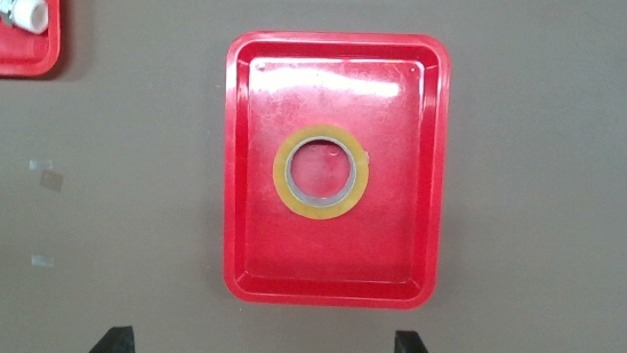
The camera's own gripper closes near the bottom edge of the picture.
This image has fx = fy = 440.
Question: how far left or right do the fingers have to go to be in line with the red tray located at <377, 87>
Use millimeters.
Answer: 114 mm to the right

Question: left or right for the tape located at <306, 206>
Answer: right

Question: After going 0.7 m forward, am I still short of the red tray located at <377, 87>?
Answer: no

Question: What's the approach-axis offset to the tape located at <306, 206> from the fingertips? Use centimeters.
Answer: ~38.3 cm

